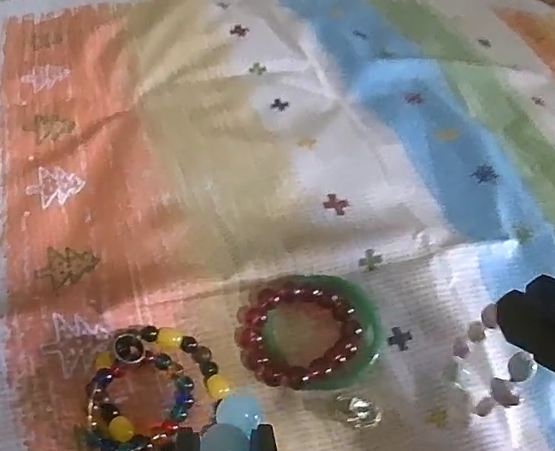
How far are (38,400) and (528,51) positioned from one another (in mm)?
690

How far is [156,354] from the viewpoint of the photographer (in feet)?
0.927

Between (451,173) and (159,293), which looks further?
(451,173)

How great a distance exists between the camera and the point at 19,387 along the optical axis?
0.253m

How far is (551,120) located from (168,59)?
40.8 centimetres

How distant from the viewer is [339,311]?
31.3 centimetres

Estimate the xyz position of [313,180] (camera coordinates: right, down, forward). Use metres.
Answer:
(0.026, -0.033, 0.384)

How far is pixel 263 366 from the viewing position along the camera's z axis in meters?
0.286

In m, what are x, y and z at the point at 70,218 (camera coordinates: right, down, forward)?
(-0.138, -0.008, 0.334)

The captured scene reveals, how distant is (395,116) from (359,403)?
0.269 meters

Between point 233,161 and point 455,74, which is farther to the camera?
point 455,74

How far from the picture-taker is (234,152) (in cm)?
39.2

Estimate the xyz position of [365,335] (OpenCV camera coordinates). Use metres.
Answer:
(0.054, 0.064, 0.309)

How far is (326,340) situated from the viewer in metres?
0.308

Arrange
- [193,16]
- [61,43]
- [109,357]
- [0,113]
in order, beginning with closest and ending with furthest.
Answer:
1. [109,357]
2. [0,113]
3. [61,43]
4. [193,16]

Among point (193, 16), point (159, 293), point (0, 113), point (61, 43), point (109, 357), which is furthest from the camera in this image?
point (193, 16)

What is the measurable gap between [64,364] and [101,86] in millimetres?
254

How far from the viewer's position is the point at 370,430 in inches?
10.87

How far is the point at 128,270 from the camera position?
31.4 cm

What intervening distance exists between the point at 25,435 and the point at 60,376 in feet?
0.130

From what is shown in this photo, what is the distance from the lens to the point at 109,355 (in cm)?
27.6

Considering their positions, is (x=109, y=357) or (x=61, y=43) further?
(x=61, y=43)

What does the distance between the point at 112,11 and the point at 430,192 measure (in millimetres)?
369
